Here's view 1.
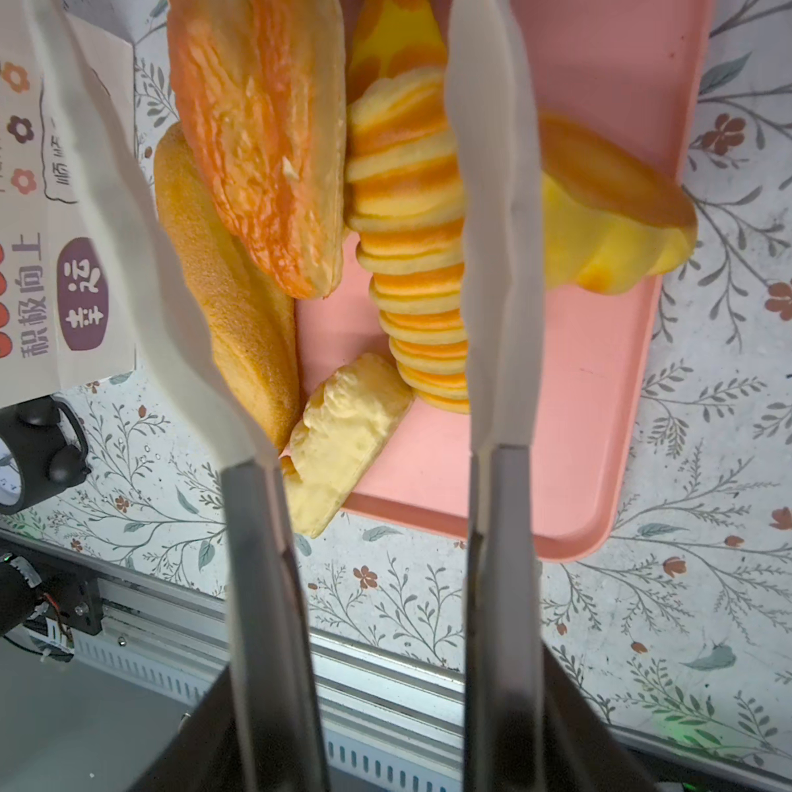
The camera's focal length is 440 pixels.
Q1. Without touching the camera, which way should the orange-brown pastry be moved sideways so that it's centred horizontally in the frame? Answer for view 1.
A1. Right.

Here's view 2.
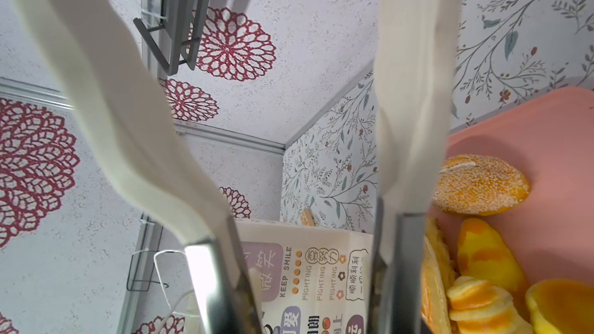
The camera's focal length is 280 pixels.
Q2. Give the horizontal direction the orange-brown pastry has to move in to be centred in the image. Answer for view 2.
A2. Left.

